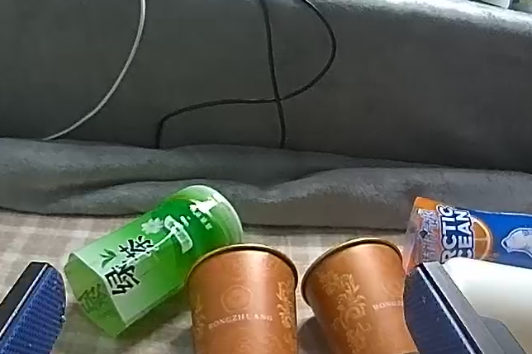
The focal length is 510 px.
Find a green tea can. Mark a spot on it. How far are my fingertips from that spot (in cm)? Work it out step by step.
Where the fingertips would meet: at (234, 264), depth ≈ 13.1 cm
Green tea can: at (154, 257), depth ≈ 30.3 cm
Ahead = object depth - fingertip depth = 30.3 - 13.1 = 17.2 cm
Right of the fingertips ≈ -4.9 cm
Down from the fingertips ≈ 4.2 cm
Total distance = √(ahead² + right² + down²) = √(17.2² + (-4.9)² + 4.2²) = 18.4 cm
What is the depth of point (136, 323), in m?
0.31
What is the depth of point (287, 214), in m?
0.42
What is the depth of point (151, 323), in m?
0.32
